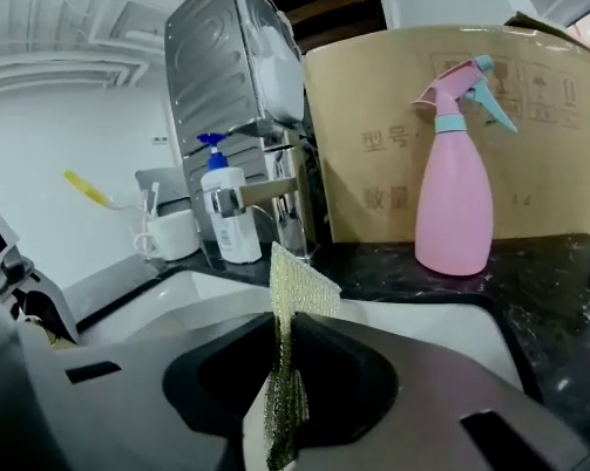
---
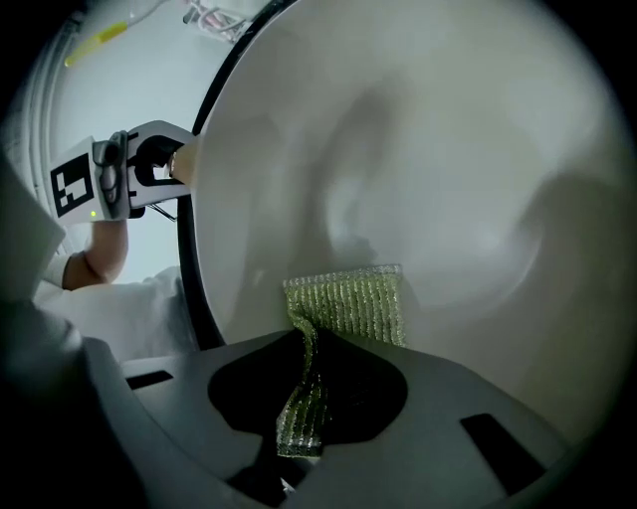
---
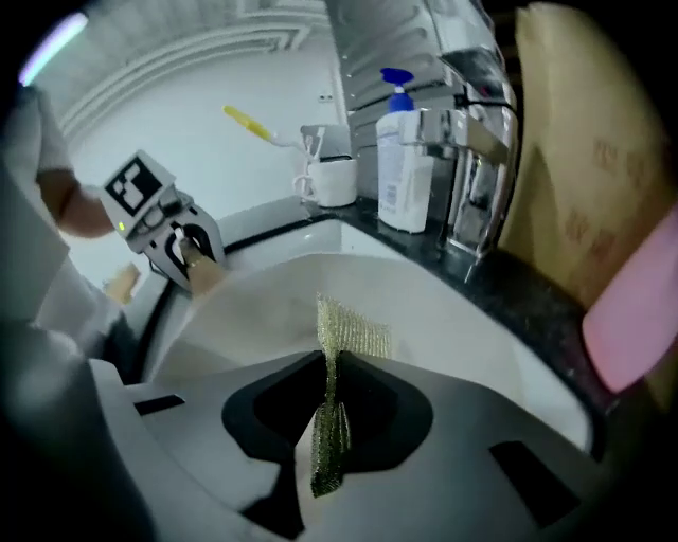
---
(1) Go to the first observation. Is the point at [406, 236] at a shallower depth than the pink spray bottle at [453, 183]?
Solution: no
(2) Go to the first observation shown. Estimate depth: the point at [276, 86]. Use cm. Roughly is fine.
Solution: 49 cm
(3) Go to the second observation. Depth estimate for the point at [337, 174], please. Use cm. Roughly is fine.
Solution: 11 cm
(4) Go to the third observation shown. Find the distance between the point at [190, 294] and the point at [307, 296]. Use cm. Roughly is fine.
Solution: 17 cm
